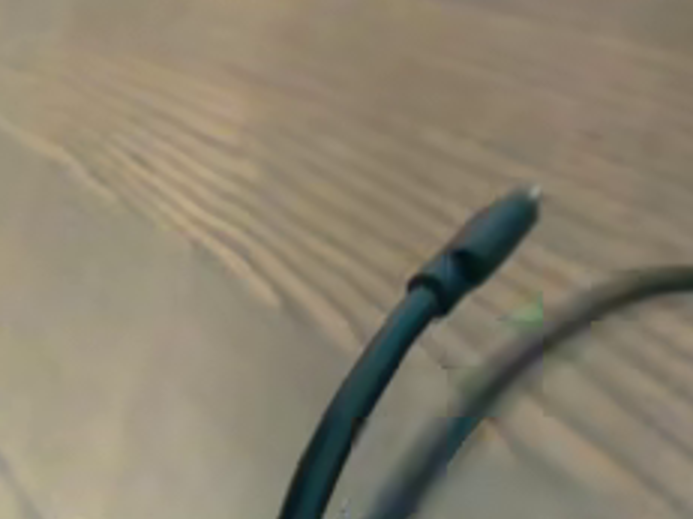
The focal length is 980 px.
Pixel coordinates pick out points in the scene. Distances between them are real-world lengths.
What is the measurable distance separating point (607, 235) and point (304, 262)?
5.65 inches

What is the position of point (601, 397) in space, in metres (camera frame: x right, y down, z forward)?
(0.078, 0.043, 0.313)

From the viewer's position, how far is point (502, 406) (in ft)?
1.111

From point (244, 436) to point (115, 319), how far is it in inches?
5.17

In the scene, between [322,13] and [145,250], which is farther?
[145,250]

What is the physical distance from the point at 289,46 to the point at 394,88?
0.075m

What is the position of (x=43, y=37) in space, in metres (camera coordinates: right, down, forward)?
(-0.205, -0.149, 0.641)

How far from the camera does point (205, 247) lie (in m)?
0.474

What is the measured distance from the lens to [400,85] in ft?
1.292

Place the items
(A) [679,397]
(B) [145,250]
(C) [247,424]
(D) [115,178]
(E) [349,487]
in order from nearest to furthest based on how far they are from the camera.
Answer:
1. (A) [679,397]
2. (E) [349,487]
3. (C) [247,424]
4. (B) [145,250]
5. (D) [115,178]

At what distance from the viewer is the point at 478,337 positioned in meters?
0.350

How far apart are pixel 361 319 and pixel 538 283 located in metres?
0.082

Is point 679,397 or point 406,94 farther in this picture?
point 406,94

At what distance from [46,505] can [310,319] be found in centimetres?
24.7

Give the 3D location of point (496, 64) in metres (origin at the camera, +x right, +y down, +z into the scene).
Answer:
(0.053, -0.070, 0.361)

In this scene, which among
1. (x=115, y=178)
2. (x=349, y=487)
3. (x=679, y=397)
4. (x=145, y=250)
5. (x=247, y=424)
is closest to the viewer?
(x=679, y=397)

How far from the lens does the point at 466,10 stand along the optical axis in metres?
0.374

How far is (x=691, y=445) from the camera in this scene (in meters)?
0.290

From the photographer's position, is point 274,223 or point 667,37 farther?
point 274,223

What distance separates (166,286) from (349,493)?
16.4 cm

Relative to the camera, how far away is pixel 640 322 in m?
0.307

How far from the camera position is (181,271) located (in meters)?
0.486

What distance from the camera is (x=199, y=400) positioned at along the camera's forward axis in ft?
1.515
